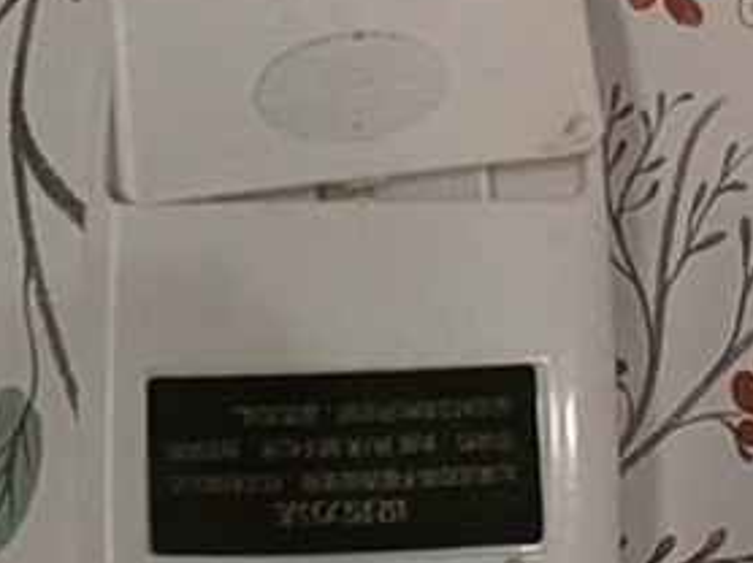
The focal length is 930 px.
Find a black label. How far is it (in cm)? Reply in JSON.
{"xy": [375, 458], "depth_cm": 8.4}
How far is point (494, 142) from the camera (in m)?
0.089
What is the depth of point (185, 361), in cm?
8.6
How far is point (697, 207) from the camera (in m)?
0.110
